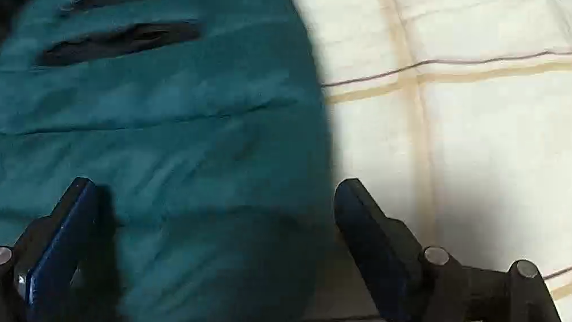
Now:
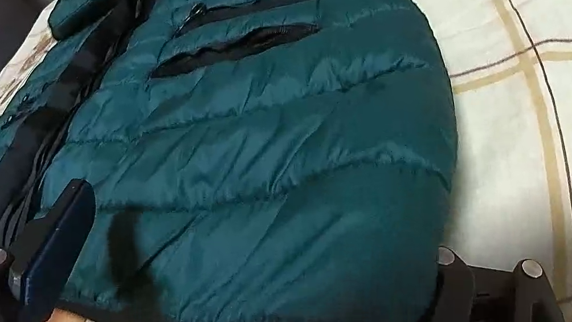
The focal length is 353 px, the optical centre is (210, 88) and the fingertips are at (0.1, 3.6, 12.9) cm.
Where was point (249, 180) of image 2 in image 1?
[135, 206]
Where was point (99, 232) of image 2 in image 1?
out of view
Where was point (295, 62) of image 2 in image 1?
[178, 73]
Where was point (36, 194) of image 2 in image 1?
out of view
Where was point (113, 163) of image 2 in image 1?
[0, 162]
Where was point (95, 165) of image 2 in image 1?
out of view
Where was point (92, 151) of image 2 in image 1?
out of view
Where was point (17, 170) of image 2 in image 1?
out of view
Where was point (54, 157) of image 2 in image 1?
out of view
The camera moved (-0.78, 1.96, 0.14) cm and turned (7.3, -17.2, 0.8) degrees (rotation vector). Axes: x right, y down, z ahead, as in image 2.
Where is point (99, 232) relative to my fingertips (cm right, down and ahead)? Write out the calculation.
Same point in image 1: out of view, so can't triangulate
Estimated depth ≈ 13.0 cm
Right of the camera ≈ -4.5 cm
Down from the camera ≈ 5.9 cm
Offset = (right, down, depth) − fingertips = (-4.5, 5.9, 13.0) − (0.1, 3.6, 12.9) = (-4.6, 2.3, 0.1) cm
Would closing now pinch that exact spot? no
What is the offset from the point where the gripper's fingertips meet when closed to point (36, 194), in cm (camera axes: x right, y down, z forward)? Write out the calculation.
Same point in image 1: out of view, so can't triangulate
Estimated depth ≈ 19.0 cm
Right of the camera ≈ -10.6 cm
Down from the camera ≈ 6.5 cm
Offset = (right, down, depth) − fingertips = (-10.6, 6.5, 19.0) − (0.1, 3.6, 12.9) = (-10.7, 2.9, 6.1) cm
Would closing now pinch that exact spot? no
